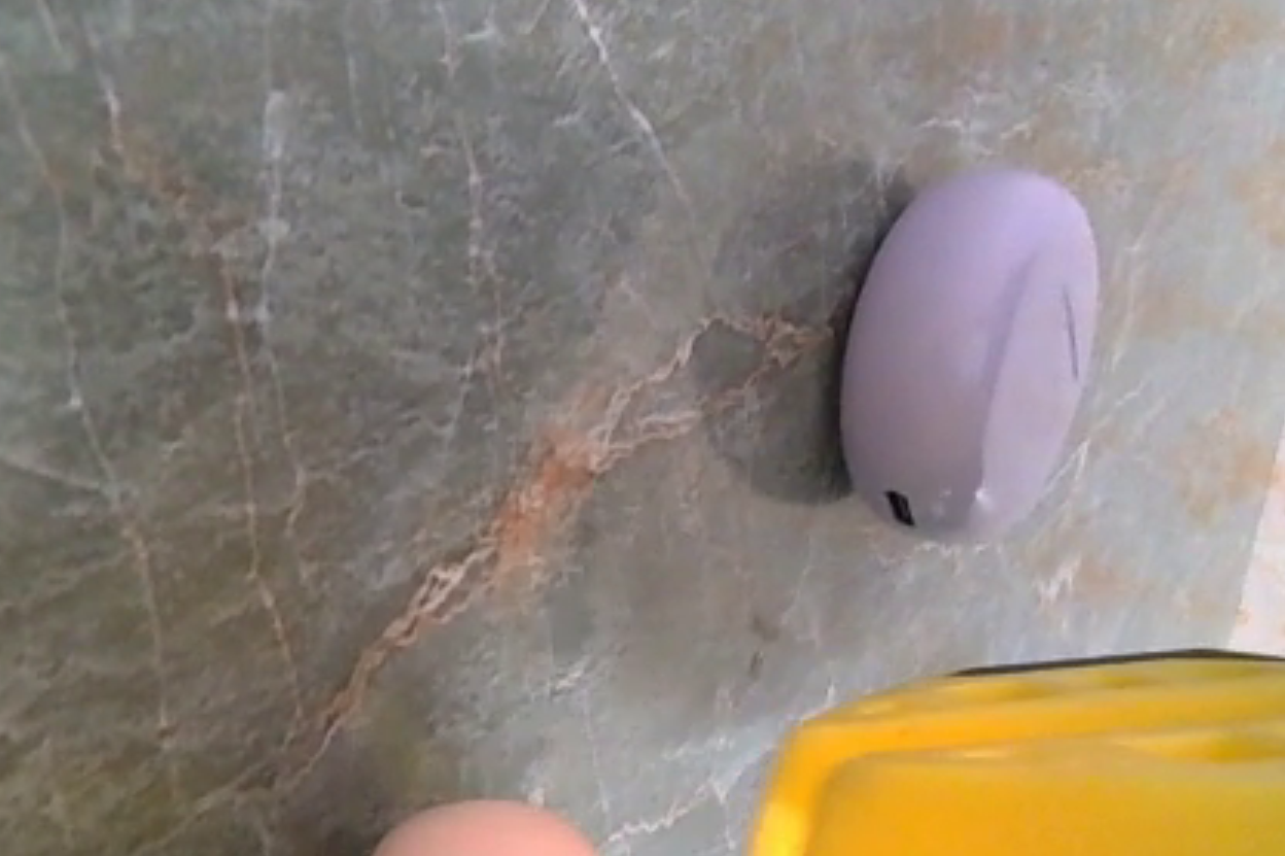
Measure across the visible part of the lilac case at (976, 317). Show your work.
Physical size ~ 4.6 cm
Endpoints: (924, 532), (1013, 172)
Size in the image = sqrt((1013 - 924)**2 + (532 - 172)**2) = 371 px
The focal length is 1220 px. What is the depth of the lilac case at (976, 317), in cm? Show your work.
Depth = focal length * physical size / size in the image = 1220 * 4.6 / 371 = 15.1 cm
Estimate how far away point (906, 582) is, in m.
0.195
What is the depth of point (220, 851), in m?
0.091
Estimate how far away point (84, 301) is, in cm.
7.2
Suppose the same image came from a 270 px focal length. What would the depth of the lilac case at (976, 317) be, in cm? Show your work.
Depth = focal length * physical size / size in the image = 270 * 4.6 / 371 = 3.3 cm
